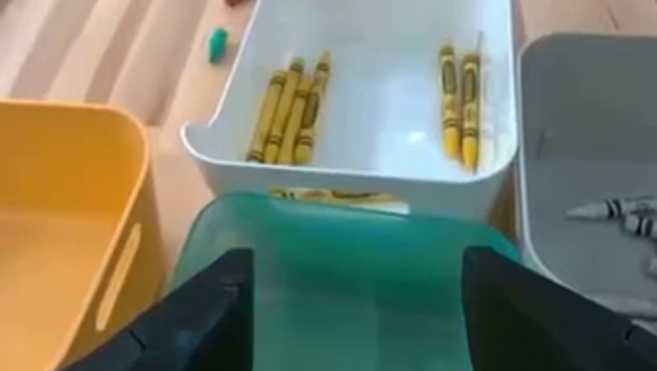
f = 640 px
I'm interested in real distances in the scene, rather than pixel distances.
The vector from the spot at pixel (424,6) to the spot at pixel (95,173) has a length of 22.1cm.
From the camera's viewpoint, the farther of the spot at pixel (448,207) and the spot at pixel (216,315) is the spot at pixel (448,207).
When the spot at pixel (424,6) and the spot at pixel (518,287) are compared by distance to the camera, the closer is the spot at pixel (518,287).
